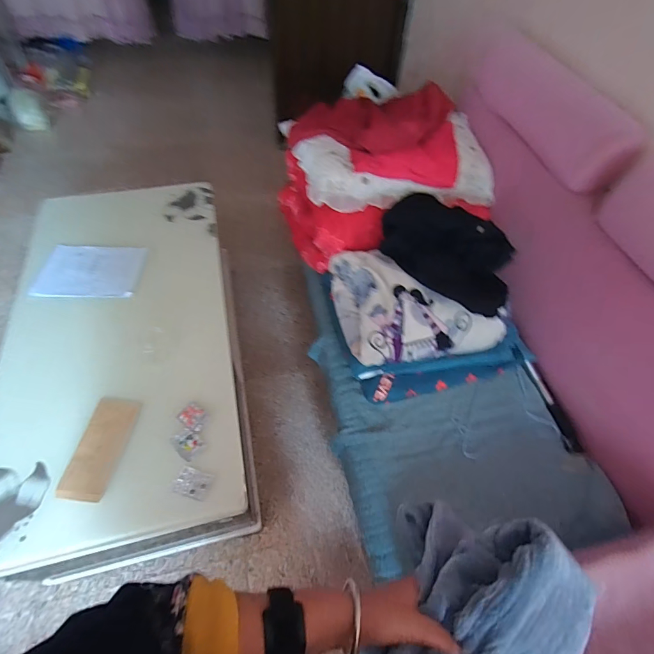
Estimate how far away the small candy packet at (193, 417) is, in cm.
88.6
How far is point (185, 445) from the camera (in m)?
0.85
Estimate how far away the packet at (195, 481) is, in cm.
80.8
